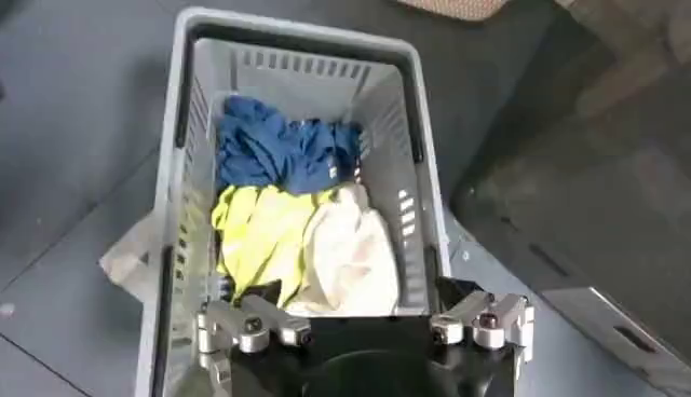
[request] Does this frame include the blue cloth?
[reply] yes
[request] Not the pixel distance, the real one: how far is pixel (478, 113) from pixel (621, 269)? A rough figure will do. Tell me briefly.
[reply] Looks like 442 millimeters.
